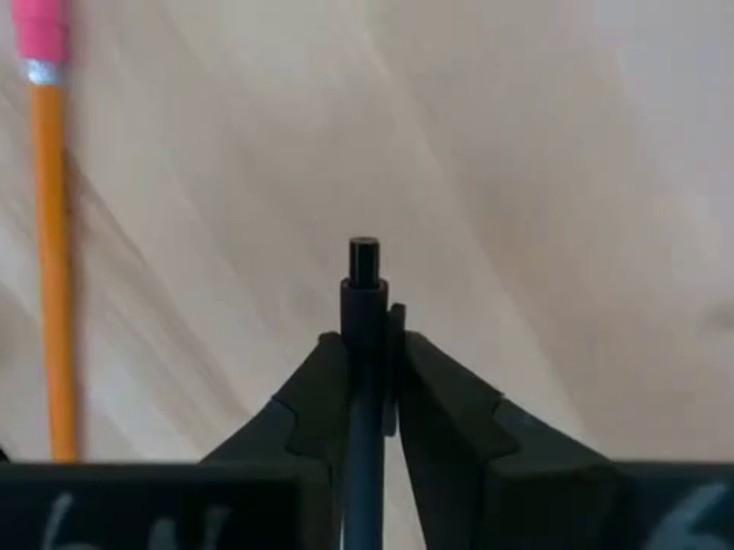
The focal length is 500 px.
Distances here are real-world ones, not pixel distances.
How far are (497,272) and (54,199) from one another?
0.135m

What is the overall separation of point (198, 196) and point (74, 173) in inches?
1.57

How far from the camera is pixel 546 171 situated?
0.468ft

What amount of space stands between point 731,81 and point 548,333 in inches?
3.21

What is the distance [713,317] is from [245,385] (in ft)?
0.477

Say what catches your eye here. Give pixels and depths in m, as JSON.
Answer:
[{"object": "slim black pen", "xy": [364, 283], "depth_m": 0.096}, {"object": "orange pencil", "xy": [49, 262], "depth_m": 0.148}]

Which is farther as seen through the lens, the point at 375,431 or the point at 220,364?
the point at 220,364

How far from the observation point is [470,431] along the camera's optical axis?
0.225 ft

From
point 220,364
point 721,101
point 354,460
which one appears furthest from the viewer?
point 220,364

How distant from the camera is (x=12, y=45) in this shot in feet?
0.445

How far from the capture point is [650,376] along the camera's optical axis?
0.522 feet

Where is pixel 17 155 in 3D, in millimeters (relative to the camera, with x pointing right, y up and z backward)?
(-108, 37, -145)

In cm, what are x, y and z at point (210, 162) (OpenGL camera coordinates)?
(-4.7, 3.3, -14.4)

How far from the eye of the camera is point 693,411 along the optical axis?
0.162m

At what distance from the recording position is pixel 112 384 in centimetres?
16.6

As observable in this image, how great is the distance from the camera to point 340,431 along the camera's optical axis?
69mm

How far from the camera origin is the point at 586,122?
0.455 ft

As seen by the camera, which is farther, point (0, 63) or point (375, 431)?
point (0, 63)
